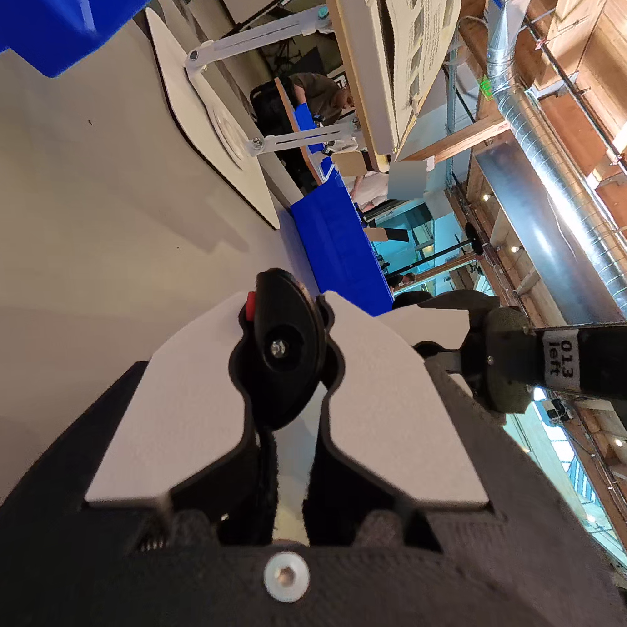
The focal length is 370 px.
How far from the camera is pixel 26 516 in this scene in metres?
0.06

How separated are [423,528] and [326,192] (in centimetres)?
62.1

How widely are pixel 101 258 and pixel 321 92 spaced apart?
10.660ft

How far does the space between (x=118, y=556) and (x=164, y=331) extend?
142mm

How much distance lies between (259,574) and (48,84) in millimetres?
229

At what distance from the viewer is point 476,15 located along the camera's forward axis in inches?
192.56

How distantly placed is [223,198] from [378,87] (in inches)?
7.41

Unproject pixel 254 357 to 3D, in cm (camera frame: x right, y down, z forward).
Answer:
(-1.7, 1.2, 9.8)

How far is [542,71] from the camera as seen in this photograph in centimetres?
417.5

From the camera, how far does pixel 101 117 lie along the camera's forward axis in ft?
0.67

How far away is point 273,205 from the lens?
0.52m

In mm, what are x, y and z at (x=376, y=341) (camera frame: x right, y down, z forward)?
(16, 8, 101)

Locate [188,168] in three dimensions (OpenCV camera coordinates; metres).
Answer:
(-0.105, -0.117, 0.294)

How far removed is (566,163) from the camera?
3862 millimetres

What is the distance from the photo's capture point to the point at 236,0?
4.47 metres

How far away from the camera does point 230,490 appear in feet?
0.23

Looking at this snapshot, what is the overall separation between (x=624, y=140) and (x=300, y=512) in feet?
14.38

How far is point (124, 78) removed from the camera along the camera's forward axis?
0.25 metres
